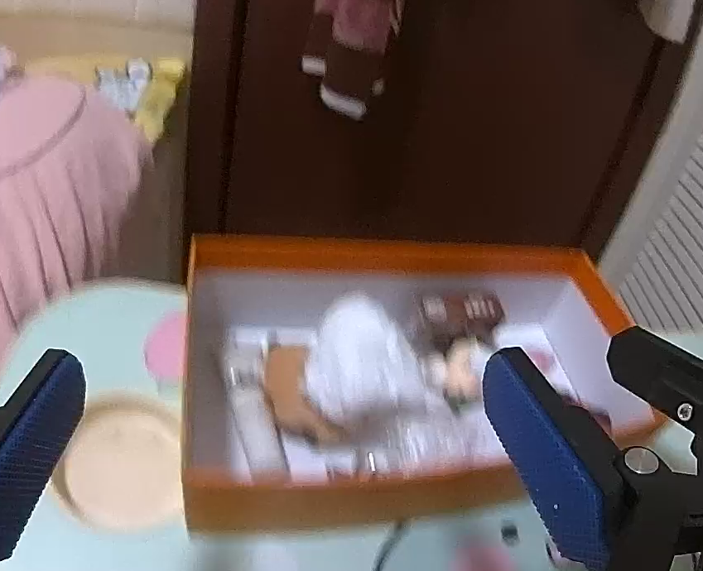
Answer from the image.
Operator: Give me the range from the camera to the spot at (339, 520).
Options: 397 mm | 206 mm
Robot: 206 mm
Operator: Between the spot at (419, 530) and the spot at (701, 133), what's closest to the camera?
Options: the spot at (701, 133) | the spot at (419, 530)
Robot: the spot at (419, 530)
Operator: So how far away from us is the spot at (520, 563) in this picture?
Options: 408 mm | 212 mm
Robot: 212 mm
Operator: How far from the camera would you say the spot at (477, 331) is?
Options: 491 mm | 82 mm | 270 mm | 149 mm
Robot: 270 mm
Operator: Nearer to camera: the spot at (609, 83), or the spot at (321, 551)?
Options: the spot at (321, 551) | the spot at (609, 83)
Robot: the spot at (321, 551)
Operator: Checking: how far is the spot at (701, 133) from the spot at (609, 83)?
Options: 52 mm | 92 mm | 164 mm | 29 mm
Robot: 164 mm
